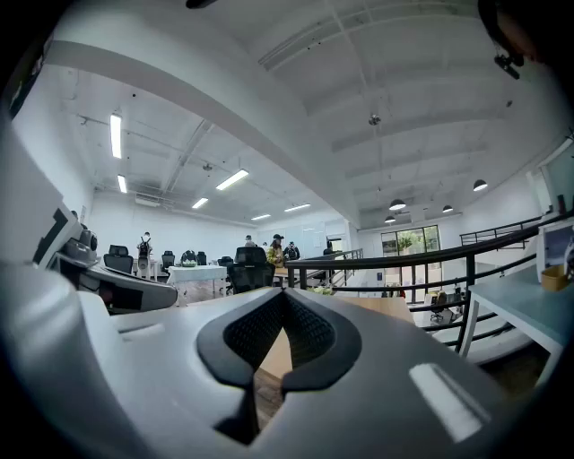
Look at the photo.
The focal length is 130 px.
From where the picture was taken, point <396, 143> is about 2845 millimeters away.
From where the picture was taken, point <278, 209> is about 7114 millimeters away.
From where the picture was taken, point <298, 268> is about 1299 millimeters away.
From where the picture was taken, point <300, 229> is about 6494 millimeters away.
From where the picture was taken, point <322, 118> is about 2424 millimeters away.
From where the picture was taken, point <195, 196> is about 5387 millimeters away.
